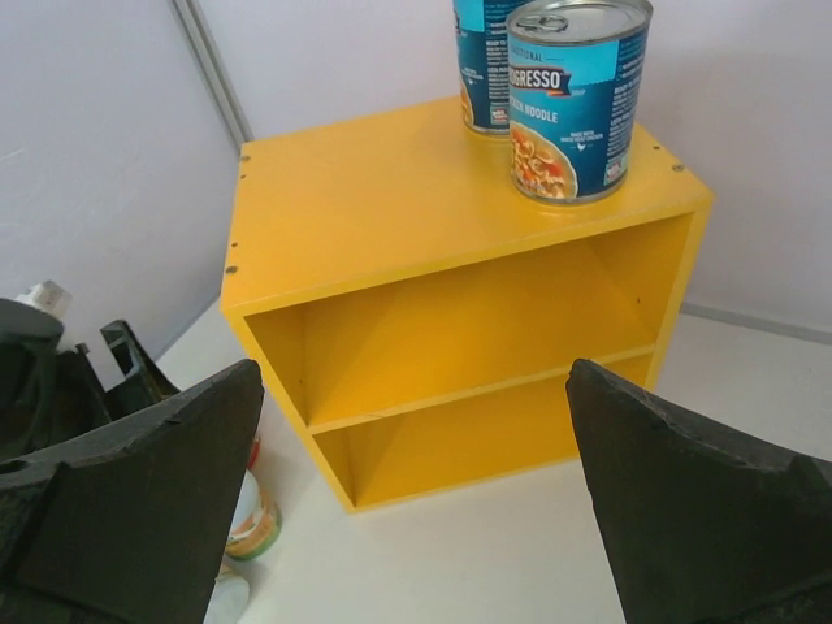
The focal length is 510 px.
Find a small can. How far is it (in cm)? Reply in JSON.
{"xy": [576, 51], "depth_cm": 28.4}
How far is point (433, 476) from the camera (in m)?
0.60
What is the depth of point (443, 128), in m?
0.47
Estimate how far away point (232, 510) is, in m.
0.12
